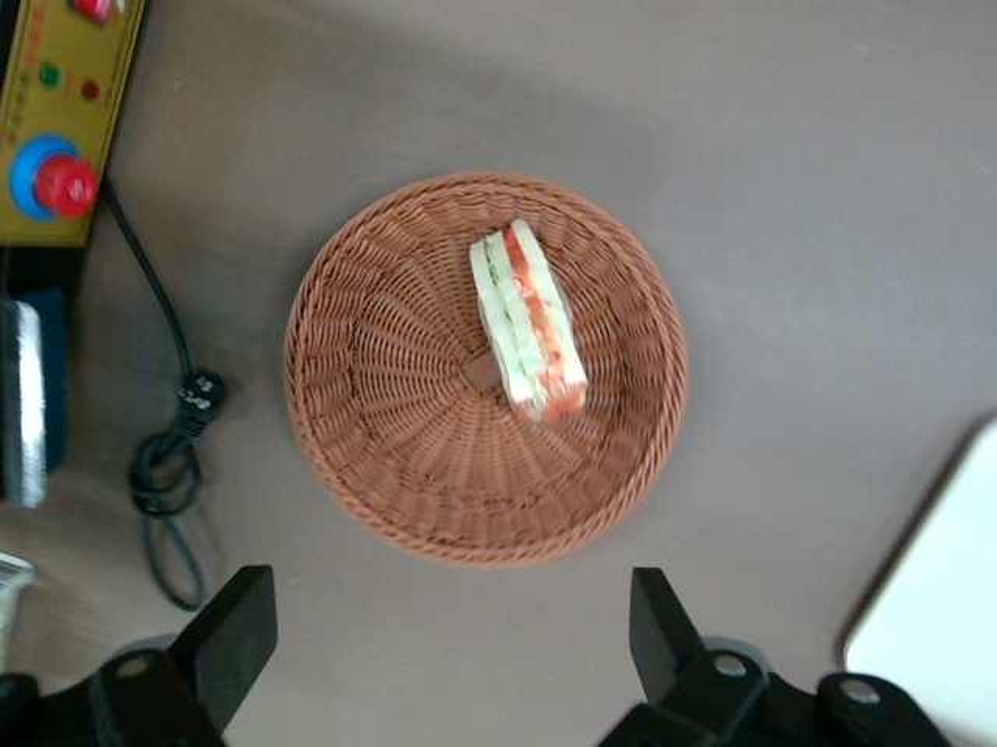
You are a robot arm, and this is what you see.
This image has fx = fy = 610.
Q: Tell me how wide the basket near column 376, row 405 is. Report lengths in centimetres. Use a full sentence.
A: The span of the basket near column 376, row 405 from edge to edge is 29.2 centimetres.
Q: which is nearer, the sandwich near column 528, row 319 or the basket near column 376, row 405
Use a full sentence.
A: Of the two, the sandwich near column 528, row 319 and the basket near column 376, row 405, the one nearest the camera is the sandwich.
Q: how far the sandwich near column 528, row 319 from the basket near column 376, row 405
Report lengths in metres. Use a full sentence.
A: The actual distance between the sandwich near column 528, row 319 and the basket near column 376, row 405 is close to 0.169 metres.
